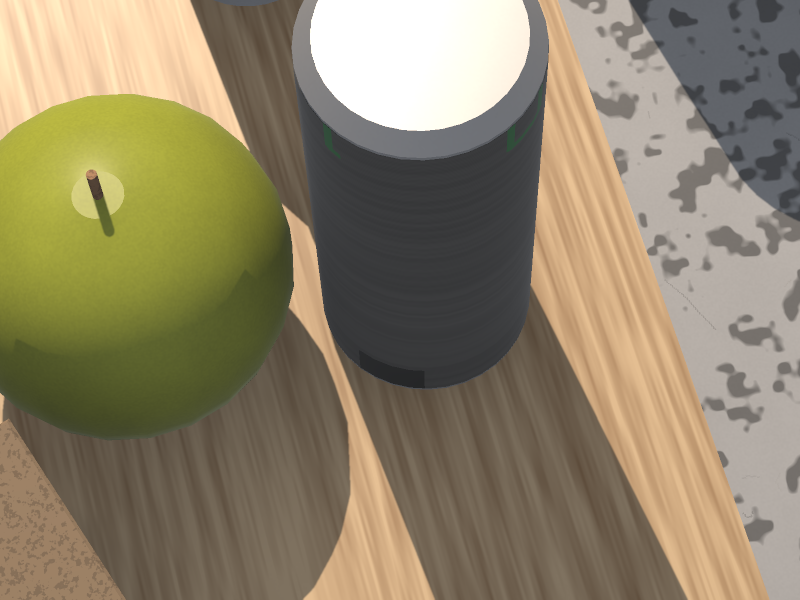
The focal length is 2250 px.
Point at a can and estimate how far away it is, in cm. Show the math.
Location: (423, 177)
Endpoints: (309, 195), (537, 195)
Size in the image = 537 - 309 = 228 px
Actual size ~ 5.1 cm
Distance from the camera = focal length * actual size / size in the image = 2250 * 5.1 / 228 = 50.3 cm
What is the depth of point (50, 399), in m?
0.52
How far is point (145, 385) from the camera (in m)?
0.52
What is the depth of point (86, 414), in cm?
52.2
